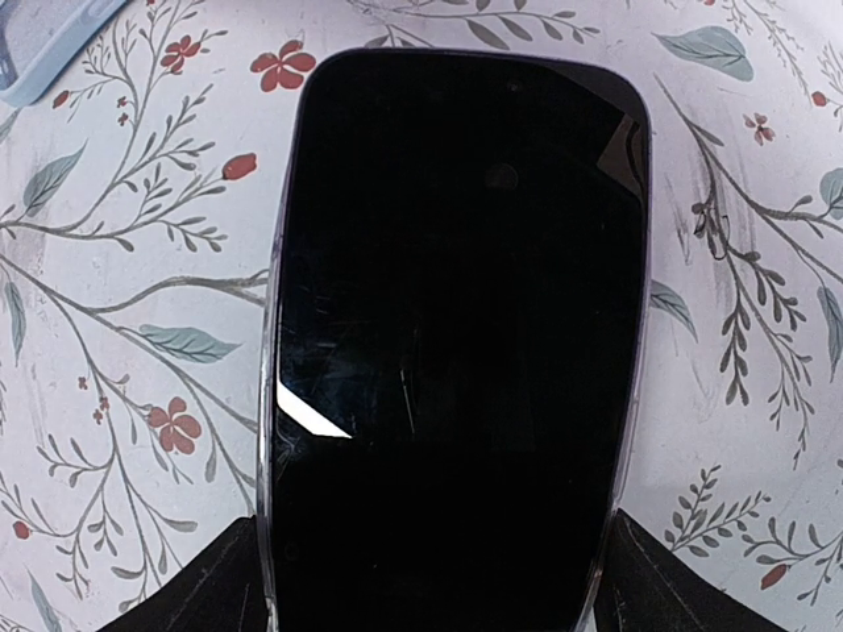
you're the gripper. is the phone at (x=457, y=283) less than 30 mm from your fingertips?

No.

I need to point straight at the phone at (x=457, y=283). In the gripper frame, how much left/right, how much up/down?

5 mm to the right and 57 mm up.

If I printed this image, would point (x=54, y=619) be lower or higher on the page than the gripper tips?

Lower.

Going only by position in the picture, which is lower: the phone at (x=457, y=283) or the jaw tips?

The jaw tips.

